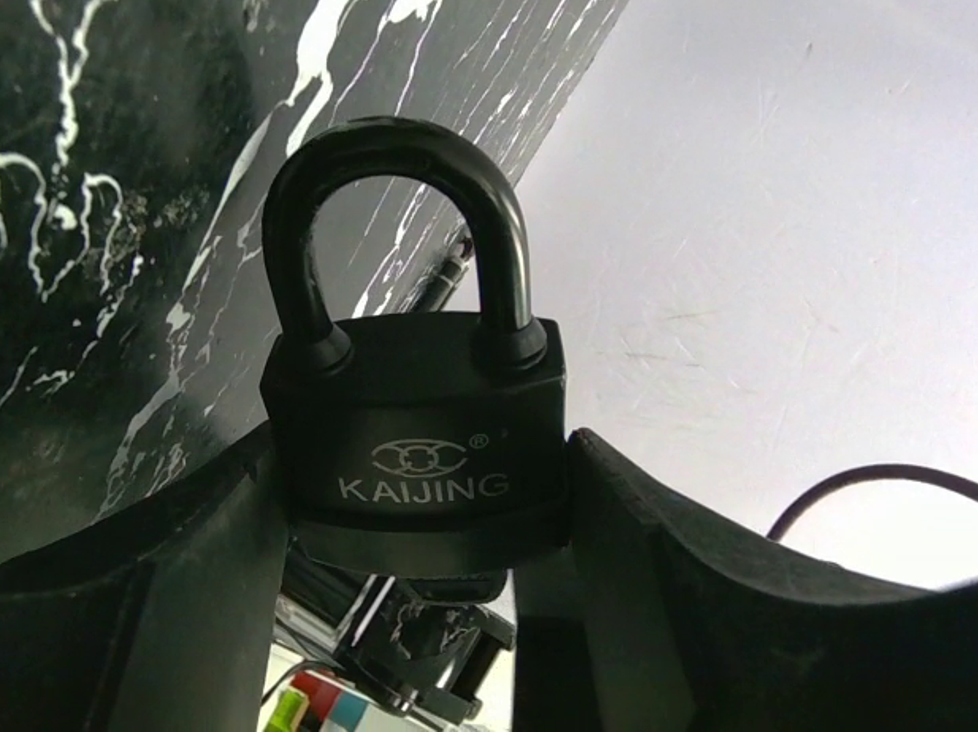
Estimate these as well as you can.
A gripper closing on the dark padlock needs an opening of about 5.0 centimeters.
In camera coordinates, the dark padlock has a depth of 11.1 centimeters.
